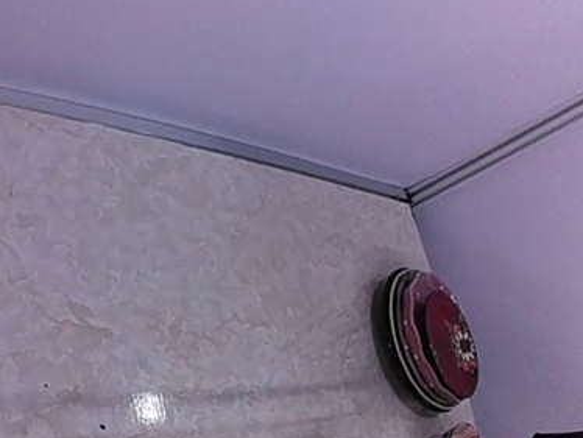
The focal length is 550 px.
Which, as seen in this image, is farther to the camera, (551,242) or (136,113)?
(551,242)

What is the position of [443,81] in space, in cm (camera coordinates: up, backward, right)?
(18.7, -71.5, 20.6)

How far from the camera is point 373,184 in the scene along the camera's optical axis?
0.95m

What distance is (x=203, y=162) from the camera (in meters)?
0.63

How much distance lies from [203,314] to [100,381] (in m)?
0.14

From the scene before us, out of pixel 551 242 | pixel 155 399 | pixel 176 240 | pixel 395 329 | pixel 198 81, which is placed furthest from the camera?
pixel 551 242

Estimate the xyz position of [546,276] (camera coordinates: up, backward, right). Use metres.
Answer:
(-0.093, -0.876, 0.439)

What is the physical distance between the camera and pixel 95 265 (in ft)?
1.53

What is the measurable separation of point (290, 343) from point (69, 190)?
0.29 metres

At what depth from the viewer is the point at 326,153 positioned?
0.83 m

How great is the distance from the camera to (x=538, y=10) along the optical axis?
0.60 m

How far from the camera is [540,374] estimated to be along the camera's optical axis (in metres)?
0.86

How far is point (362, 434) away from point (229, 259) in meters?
0.27

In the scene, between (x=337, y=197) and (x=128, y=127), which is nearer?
(x=128, y=127)

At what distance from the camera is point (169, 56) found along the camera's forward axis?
53.7 cm

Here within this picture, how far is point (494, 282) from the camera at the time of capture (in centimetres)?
94.0

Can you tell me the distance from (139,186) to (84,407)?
23.3 centimetres

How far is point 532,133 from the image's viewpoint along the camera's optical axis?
0.90 metres

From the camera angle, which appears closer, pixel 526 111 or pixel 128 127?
pixel 128 127

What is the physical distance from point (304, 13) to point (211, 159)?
209 millimetres

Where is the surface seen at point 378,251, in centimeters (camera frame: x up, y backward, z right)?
(-4.9, -83.4, 13.2)

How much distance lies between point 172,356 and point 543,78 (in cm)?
65.6

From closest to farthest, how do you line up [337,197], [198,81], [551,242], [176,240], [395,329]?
[176,240] < [198,81] < [395,329] < [337,197] < [551,242]
